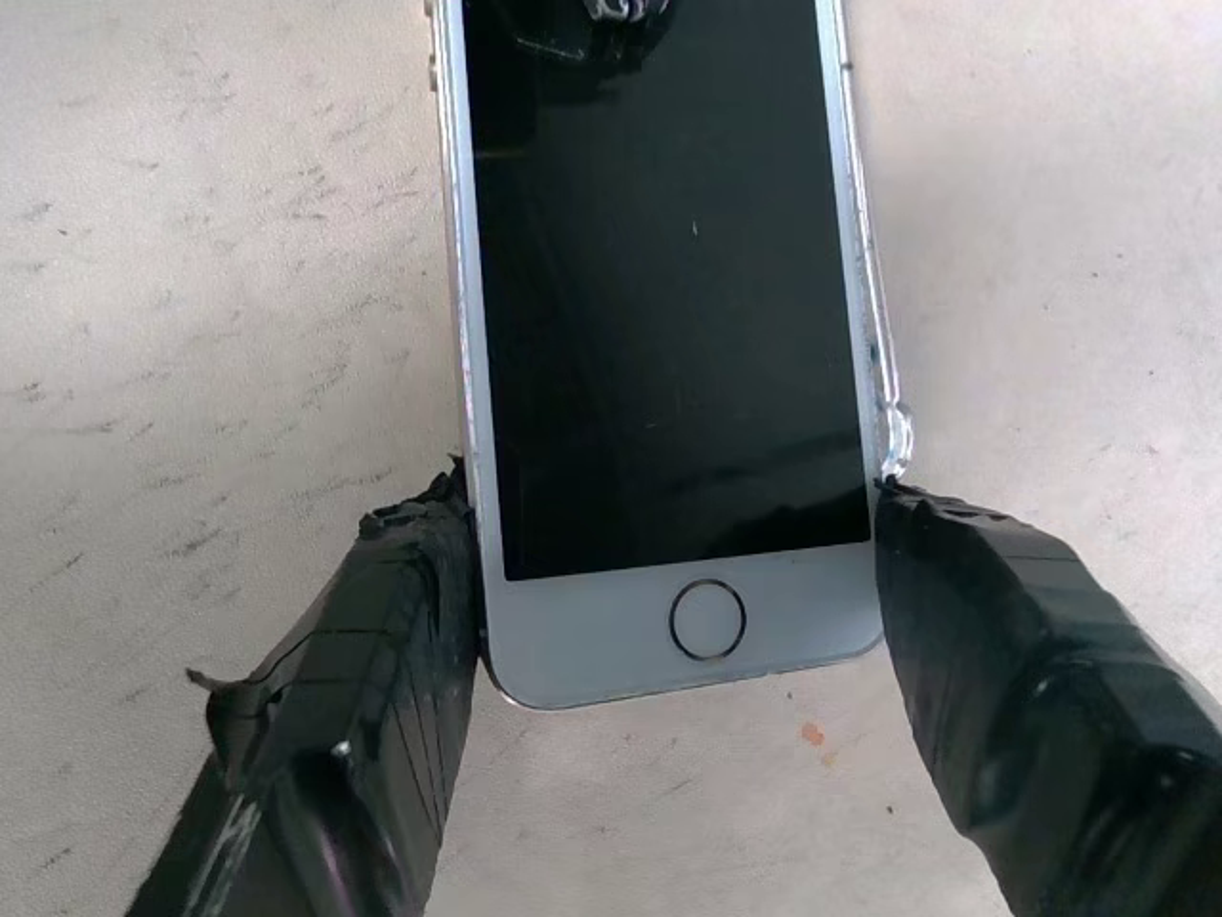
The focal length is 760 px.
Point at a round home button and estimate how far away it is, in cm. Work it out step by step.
Pixel: (707, 612)
Opposite edges: (707, 579), (707, 660)
Apparent size = 660 - 579 = 81 px
Physical size ≈ 1.0 cm
Distance from the camera = focal length × physical size / apparent size = 760 × 1.0 / 81 = 9.4 cm
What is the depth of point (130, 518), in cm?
9.8
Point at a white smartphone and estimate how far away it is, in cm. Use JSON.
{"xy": [680, 396], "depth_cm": 9.7}
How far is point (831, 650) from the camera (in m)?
0.099
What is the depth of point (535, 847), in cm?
10.8
